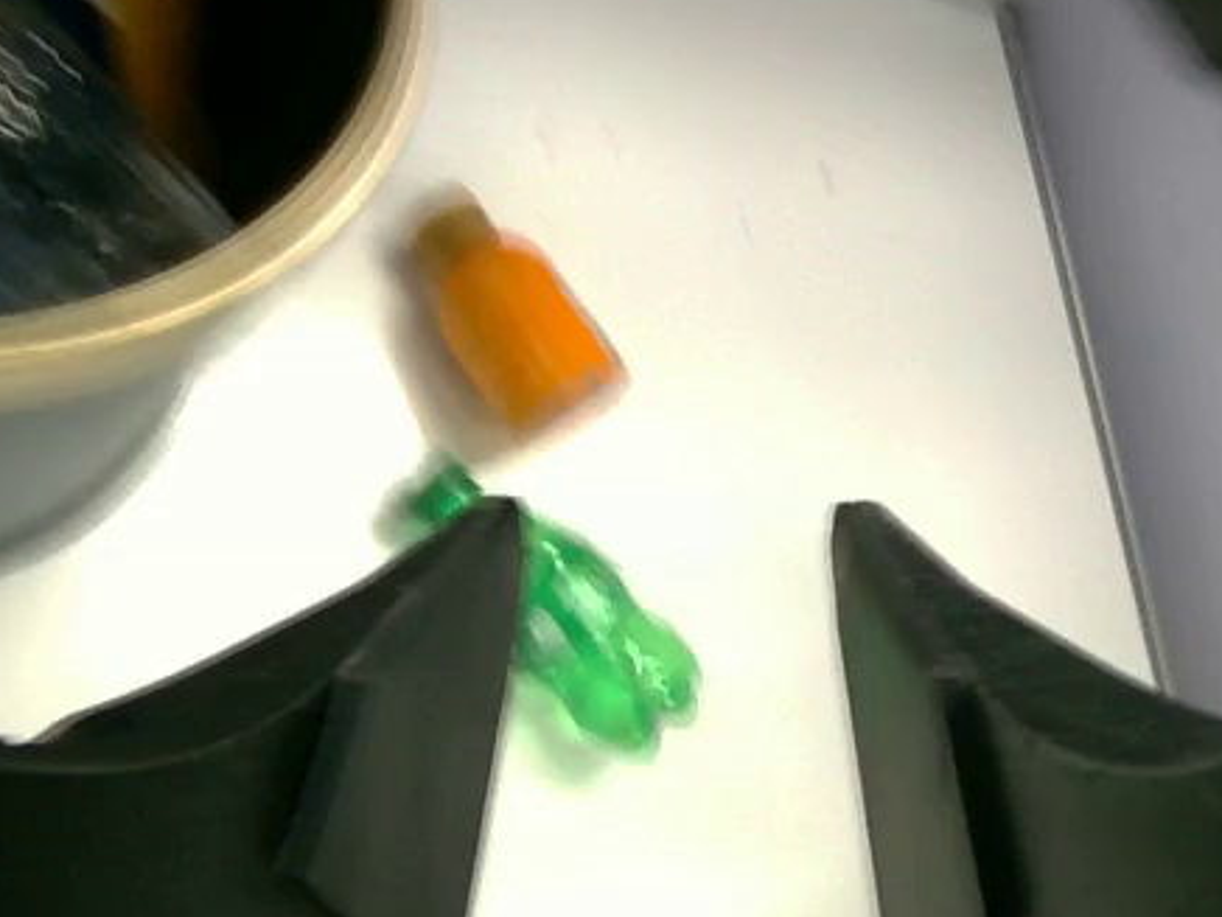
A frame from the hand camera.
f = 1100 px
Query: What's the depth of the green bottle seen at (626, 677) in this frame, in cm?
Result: 48.8
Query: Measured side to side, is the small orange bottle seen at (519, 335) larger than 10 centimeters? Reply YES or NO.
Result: NO
